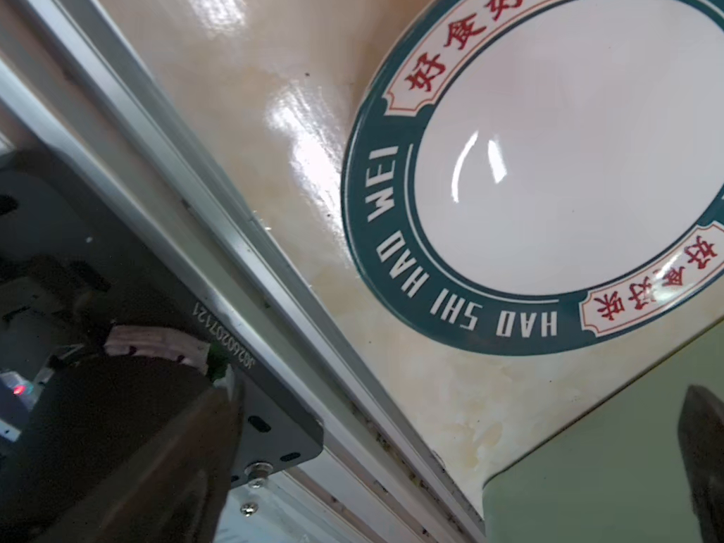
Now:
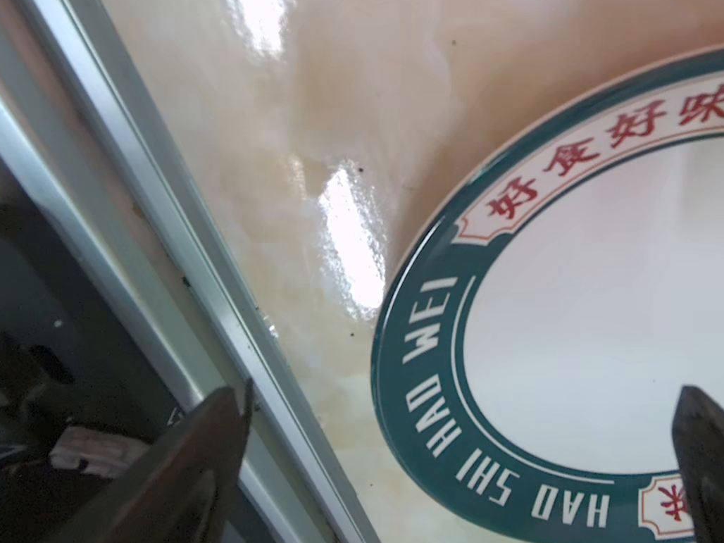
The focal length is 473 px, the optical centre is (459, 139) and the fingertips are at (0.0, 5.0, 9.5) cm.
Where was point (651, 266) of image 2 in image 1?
[550, 114]
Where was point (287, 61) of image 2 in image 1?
out of view
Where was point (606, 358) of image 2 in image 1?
[533, 198]
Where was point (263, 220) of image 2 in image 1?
[238, 129]
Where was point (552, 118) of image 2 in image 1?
[436, 2]
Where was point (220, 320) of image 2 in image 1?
[219, 230]
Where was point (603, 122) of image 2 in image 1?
out of view
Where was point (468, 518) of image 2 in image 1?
[446, 343]
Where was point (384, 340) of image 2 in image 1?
[349, 206]
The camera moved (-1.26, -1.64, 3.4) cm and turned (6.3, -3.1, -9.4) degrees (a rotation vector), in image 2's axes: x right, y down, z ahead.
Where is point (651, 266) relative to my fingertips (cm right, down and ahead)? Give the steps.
Same point in image 1: (550, 114)
Lens distortion: small, but non-square pixels can throw off triangulation
Depth ~ 13.0 cm
Right of the camera ~ 5.3 cm
Down from the camera ~ 3.3 cm
From the fingertips = (right, down, depth) - fingertips = (5.3, 3.3, 13.0) - (0.0, 5.0, 9.5) = (5.3, -1.7, 3.5) cm
If I closed now, would that point be between the fingertips? no
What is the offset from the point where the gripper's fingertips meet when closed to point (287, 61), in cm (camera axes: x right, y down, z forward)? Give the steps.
Same point in image 1: out of view, so can't triangulate
Depth ~ 10.3 cm
Right of the camera = (x - centre x) * depth / focal length = (287 - 459) * 10.3 / 473 = -3.7 cm
Down from the camera = (y - centre y) * depth / focal length = (61 - 139) * 10.3 / 473 = -1.7 cm
From the fingertips = (right, down, depth) - fingertips = (-3.7, -1.7, 10.3) - (0.0, 5.0, 9.5) = (-3.7, -6.7, 0.8) cm
If I closed now, would that point be between the fingertips? no
